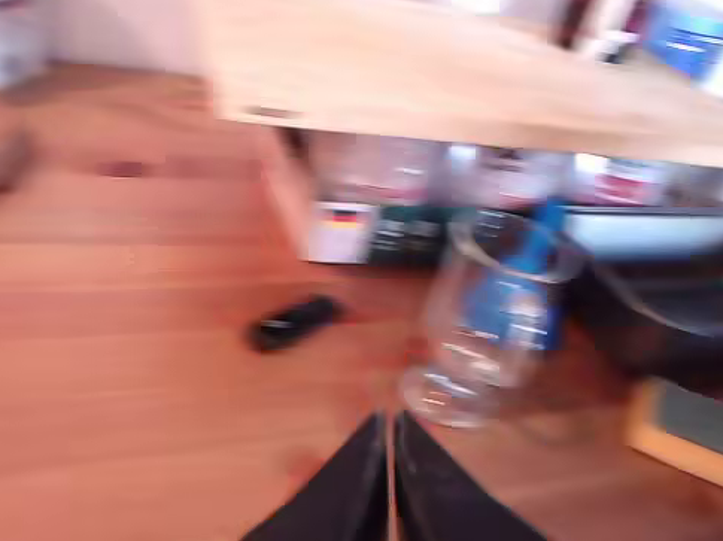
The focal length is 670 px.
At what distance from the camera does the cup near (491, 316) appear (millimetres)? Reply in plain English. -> The cup near (491, 316) has a depth from the camera of 350 millimetres.
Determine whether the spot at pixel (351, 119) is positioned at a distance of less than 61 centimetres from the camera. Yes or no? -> Yes.
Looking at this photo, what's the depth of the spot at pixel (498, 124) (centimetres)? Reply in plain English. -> From the lens, the spot at pixel (498, 124) is about 43.2 centimetres away.
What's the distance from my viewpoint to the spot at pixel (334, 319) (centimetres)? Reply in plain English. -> The spot at pixel (334, 319) lies at roughly 45.2 centimetres from the camera.
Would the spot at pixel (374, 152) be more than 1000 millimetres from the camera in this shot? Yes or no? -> No.
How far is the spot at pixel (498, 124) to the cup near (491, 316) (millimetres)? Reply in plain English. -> The straight-line distance between the spot at pixel (498, 124) and the cup near (491, 316) is 145 millimetres.
